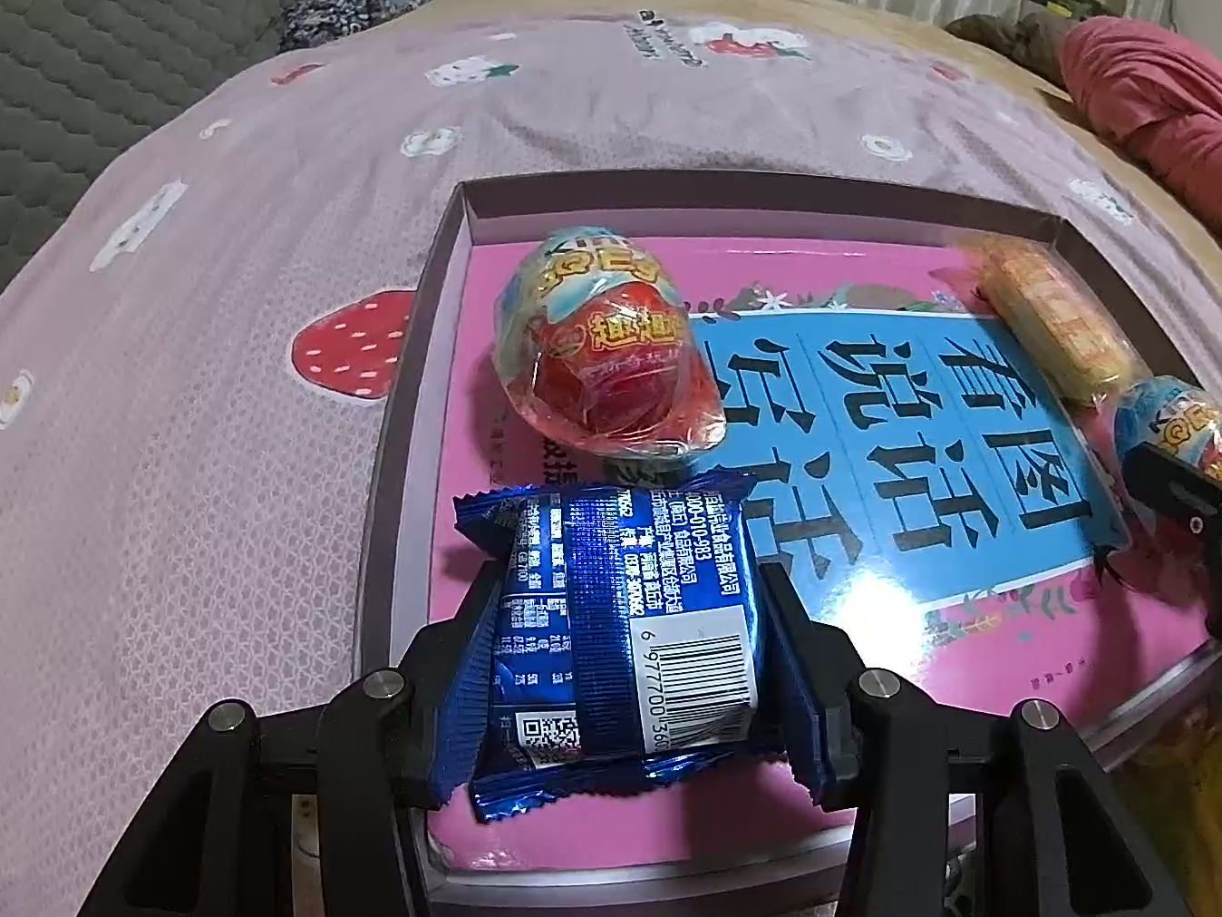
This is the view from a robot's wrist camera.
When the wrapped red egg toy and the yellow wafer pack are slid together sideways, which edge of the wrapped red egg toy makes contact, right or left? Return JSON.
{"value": "right"}

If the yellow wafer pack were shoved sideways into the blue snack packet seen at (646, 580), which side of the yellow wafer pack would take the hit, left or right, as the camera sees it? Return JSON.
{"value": "left"}

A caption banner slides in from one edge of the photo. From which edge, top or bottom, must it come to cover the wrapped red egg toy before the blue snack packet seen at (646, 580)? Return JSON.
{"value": "top"}

